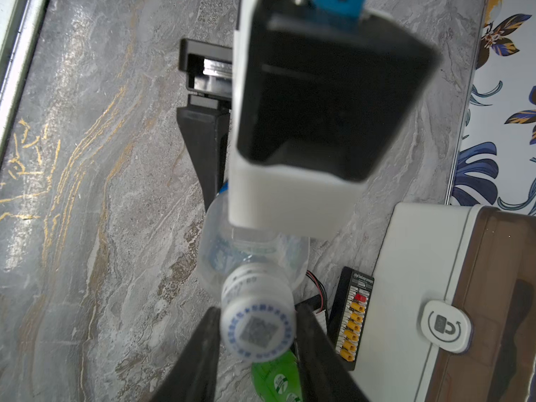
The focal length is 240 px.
> Sideways move to line up with the green bottle at pixel (274, 374), please.
17mm right
> Give me the depth of the QR code at pixel (258, 331).
82mm
> find the forward offset of the green bottle at pixel (274, 374) from the fingertips along the tool axis
110mm
> To point my fingers straight at the green bottle at pixel (274, 374), up or down in my image?
down
